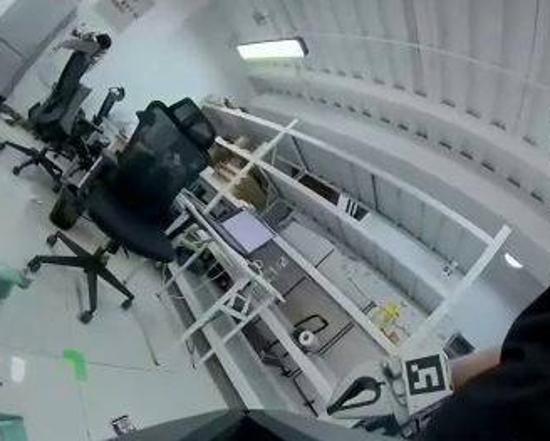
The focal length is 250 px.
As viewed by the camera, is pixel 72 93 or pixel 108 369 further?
pixel 72 93

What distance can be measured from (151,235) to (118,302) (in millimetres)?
549

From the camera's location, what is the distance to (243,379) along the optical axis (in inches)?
55.58

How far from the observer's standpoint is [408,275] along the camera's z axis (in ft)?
5.22

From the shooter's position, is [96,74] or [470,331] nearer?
[470,331]

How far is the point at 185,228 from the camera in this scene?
1.47 meters

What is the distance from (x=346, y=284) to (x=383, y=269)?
1.42m

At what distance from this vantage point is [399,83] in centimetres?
245.2

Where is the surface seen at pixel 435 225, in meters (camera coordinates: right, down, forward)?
(1.151, -0.011, 1.738)

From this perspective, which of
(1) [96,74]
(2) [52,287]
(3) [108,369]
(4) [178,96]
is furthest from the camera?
(4) [178,96]

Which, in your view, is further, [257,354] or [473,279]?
[257,354]

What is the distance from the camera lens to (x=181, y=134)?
154.1cm

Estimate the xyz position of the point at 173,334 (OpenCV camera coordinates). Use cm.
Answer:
(-71.8, 78.8, 156.5)

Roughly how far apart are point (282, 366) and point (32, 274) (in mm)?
2654

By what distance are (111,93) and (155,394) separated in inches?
124.17

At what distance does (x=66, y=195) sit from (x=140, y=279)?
86.8 cm

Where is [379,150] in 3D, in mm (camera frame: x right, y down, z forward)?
(1141, -799, 2807)

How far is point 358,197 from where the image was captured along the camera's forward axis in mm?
2482

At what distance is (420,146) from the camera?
8.680 ft

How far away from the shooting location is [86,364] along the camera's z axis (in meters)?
0.77

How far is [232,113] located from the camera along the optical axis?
3.40 m

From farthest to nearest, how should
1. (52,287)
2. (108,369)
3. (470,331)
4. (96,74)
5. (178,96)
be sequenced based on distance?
(178,96)
(96,74)
(470,331)
(52,287)
(108,369)

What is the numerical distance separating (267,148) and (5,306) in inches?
94.14
